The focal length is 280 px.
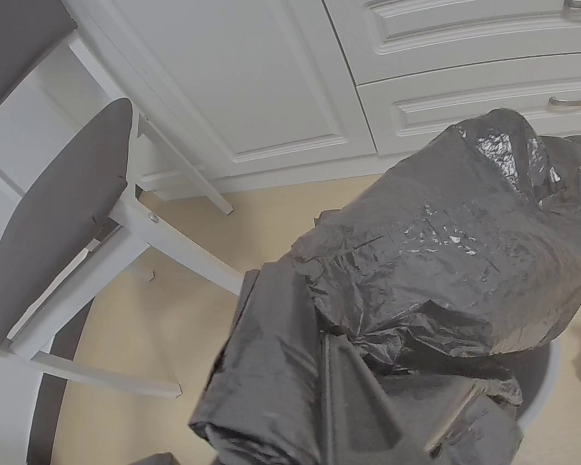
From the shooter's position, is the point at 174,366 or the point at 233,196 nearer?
the point at 174,366

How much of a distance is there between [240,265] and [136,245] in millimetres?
411

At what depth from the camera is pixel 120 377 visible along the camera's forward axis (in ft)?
1.612

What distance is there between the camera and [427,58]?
1.160 feet

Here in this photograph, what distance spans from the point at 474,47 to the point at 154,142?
0.648m

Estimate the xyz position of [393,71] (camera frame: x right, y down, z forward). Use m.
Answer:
(0.165, -0.257, 0.392)

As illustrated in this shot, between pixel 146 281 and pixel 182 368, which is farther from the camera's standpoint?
pixel 146 281

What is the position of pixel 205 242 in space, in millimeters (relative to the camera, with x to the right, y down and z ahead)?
(-245, 31, 813)

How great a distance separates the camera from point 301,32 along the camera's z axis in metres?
0.365

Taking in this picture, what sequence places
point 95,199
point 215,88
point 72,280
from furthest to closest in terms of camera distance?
point 215,88, point 72,280, point 95,199

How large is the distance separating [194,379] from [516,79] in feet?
2.871

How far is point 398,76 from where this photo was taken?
15.71 inches

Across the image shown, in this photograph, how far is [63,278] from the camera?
0.899 ft

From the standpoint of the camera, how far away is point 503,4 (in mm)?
242

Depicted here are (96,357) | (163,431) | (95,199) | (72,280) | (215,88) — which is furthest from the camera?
(96,357)

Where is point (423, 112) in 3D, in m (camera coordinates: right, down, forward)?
(0.241, -0.214, 0.450)

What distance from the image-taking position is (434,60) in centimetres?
35.4

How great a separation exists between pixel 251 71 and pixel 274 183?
352mm

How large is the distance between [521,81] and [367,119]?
0.950ft

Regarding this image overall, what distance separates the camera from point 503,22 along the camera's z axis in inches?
10.44

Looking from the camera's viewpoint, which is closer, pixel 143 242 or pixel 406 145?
pixel 143 242

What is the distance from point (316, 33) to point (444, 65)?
20.9 centimetres

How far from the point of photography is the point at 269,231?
723 mm
